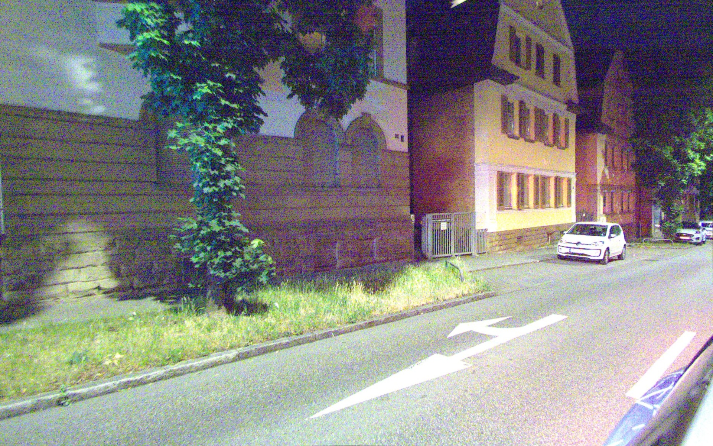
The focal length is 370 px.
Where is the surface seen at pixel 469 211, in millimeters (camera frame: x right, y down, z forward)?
(4403, -263, 13770)

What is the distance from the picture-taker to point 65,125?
5.99 metres

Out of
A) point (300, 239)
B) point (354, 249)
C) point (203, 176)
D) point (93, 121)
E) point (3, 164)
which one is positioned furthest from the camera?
point (354, 249)

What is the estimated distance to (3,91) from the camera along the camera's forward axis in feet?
18.2

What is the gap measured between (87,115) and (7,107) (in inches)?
38.1

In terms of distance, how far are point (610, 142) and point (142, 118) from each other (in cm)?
2780

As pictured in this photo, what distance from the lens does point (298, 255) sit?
8.82m

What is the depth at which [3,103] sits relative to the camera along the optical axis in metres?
5.54

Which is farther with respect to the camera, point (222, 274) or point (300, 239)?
point (300, 239)

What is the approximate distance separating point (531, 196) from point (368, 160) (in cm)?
1041

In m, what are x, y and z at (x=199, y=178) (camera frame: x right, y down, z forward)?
(-1.93, -0.48, 4.68)

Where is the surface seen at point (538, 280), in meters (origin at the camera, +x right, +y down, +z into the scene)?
(4.74, 1.49, 9.36)

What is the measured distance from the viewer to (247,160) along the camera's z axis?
802 centimetres

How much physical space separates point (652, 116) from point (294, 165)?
24872 mm

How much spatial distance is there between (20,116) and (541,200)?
18.5m

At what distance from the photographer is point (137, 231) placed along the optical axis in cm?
668

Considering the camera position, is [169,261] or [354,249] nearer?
[169,261]

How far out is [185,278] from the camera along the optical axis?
7.18 metres

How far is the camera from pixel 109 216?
21.0ft

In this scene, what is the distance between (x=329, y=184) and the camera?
31.8 ft

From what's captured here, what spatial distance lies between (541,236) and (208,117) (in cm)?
1696

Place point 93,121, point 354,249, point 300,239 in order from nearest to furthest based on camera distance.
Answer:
point 93,121 < point 300,239 < point 354,249

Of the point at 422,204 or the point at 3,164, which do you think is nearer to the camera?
the point at 3,164
